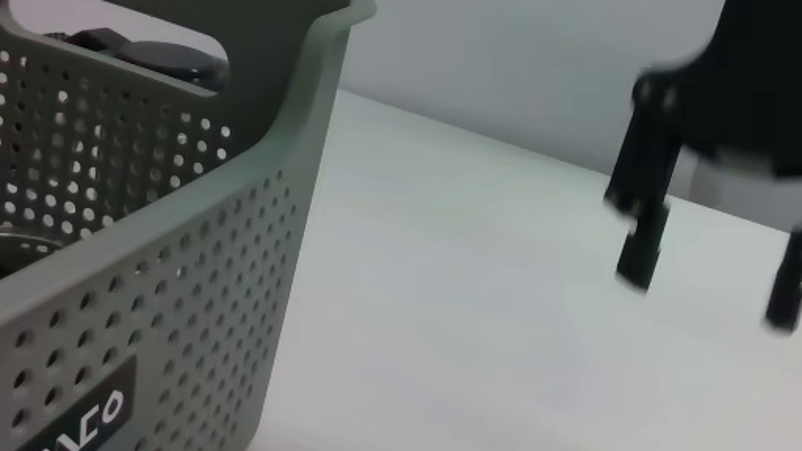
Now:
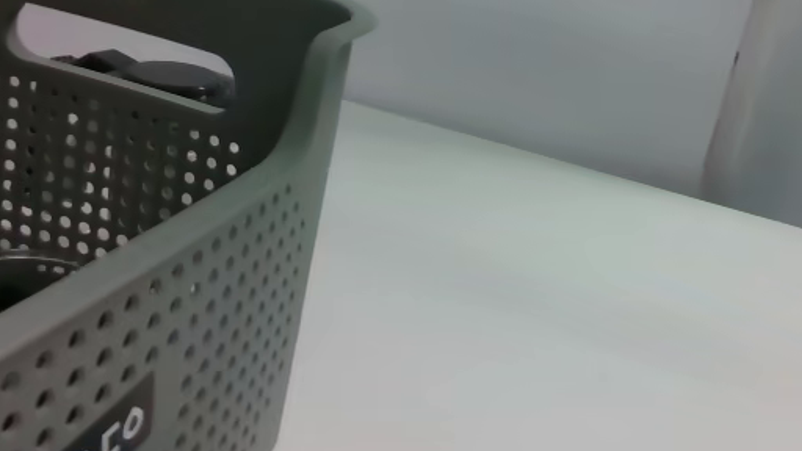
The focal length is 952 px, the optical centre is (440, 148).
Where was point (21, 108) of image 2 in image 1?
[9, 84]
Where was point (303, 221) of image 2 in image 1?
[293, 207]
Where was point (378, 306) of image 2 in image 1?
[364, 296]
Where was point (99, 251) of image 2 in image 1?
[84, 231]
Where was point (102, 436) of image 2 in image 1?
[81, 419]
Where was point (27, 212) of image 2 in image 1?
[12, 189]
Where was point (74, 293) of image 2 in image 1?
[56, 273]
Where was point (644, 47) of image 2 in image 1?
[641, 47]
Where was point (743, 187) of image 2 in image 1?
[734, 190]
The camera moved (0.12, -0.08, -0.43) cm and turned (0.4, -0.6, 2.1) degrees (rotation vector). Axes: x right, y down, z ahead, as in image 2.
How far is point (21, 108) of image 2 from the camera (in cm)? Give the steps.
In image 1: (9, 84)
Lens distortion: small
Without the rotation = (9, 84) rotated by (-0.4, 0.6, -2.1) degrees = (19, 107)
Disparity in x = 19 - 21 = -2 px, too small to triangulate
Depth ≈ 44.0 cm
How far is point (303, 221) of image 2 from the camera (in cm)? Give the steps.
In image 1: (293, 207)
Lens distortion: small
Without the rotation = (293, 207) rotated by (-0.4, 0.6, -2.1) degrees = (305, 219)
Disparity in x = 305 - 303 = 2 px, too small to triangulate
Depth ≈ 35.2 cm
